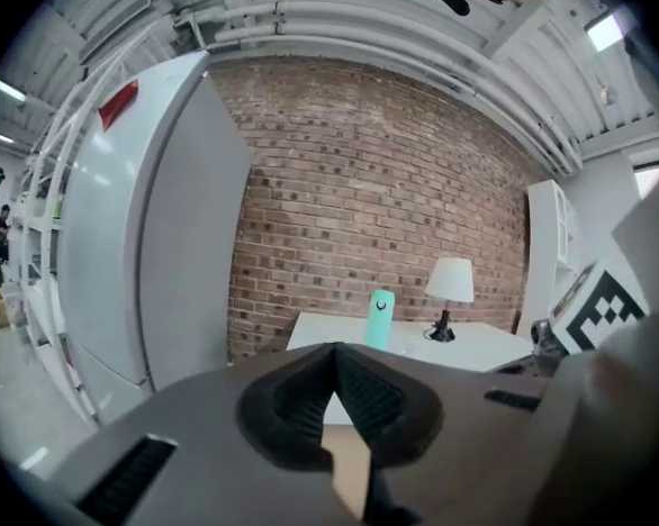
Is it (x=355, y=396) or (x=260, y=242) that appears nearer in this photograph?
(x=355, y=396)

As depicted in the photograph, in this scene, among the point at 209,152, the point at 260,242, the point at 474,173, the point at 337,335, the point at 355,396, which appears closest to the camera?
the point at 355,396

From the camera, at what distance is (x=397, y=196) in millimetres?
843

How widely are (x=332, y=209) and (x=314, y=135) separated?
1.461 ft

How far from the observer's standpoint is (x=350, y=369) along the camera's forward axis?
86 millimetres

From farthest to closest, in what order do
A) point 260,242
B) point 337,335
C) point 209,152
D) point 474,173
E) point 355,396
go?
point 474,173 > point 260,242 > point 337,335 > point 209,152 > point 355,396

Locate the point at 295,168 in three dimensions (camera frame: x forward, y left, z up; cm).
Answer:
(79.7, 17.8, 49.1)

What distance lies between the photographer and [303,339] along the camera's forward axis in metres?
0.540

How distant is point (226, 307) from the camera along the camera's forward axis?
2.349 feet

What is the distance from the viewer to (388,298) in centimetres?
39.7

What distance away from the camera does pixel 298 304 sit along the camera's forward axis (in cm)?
82.2

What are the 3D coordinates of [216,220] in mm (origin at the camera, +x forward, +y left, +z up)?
(546, 414, 155)

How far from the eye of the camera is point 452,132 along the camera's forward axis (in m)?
0.860

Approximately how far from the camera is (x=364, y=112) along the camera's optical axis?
0.812m

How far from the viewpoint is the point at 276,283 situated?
0.810 m

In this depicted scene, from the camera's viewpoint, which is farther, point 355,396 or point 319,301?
point 319,301

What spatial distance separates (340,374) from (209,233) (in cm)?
62.6

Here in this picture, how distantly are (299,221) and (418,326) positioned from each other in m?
0.820

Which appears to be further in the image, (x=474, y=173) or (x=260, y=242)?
(x=474, y=173)

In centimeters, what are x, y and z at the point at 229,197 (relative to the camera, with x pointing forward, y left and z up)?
(60.4, 40.3, 26.7)

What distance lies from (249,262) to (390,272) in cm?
72.5

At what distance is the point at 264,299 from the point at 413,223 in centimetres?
88.0

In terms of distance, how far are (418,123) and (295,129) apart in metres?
0.795
